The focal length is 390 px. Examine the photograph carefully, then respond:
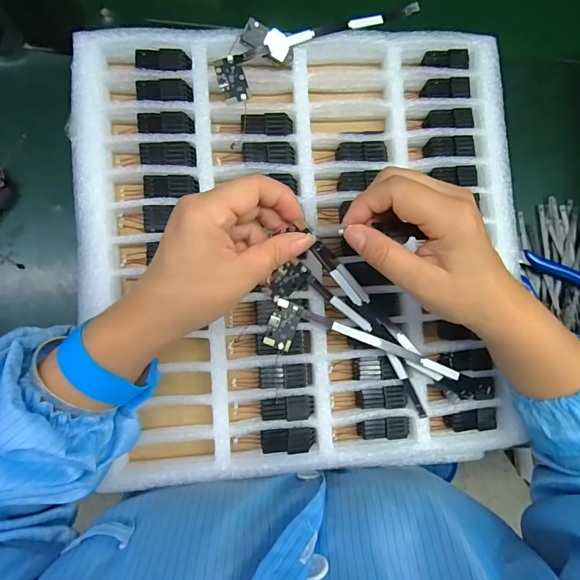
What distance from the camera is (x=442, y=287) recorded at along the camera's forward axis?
216 millimetres

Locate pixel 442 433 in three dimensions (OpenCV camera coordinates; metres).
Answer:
(0.126, 0.118, 0.319)

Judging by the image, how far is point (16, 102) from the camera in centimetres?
33.8

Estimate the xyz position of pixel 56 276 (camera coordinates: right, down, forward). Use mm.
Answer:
(-203, -11, 335)

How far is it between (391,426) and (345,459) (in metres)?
0.045

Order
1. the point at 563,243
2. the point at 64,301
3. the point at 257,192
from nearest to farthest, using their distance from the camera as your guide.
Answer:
the point at 257,192
the point at 64,301
the point at 563,243

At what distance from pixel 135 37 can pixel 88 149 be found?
9.4 cm

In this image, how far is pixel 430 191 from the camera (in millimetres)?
204

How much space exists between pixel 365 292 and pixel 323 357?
0.200ft

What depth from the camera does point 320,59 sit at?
1.036 feet

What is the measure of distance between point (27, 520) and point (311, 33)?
39.1cm

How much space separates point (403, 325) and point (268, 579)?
0.633 feet

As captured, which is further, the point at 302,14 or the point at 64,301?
the point at 302,14

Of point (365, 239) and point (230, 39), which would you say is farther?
point (230, 39)

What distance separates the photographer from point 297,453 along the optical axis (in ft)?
0.960

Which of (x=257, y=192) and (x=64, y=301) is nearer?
(x=257, y=192)

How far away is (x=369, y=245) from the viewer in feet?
0.731

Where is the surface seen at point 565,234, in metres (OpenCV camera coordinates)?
(0.276, -0.055, 0.387)

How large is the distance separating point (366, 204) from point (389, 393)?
16.0 centimetres

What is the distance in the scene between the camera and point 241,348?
315mm

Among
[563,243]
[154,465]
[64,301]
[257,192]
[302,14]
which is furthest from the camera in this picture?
[302,14]

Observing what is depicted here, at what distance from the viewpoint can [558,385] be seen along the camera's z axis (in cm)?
25.2

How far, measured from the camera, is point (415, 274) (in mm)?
218
